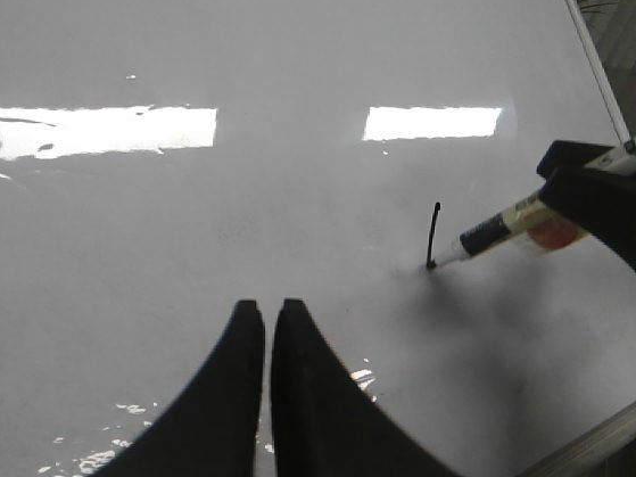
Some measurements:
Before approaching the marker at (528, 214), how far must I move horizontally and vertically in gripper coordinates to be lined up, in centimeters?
right 14.1 centimeters, down 5.2 centimeters
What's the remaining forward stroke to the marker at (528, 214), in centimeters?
18.0 centimeters
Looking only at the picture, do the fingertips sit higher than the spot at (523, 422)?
yes
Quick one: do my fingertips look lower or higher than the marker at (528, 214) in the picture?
lower
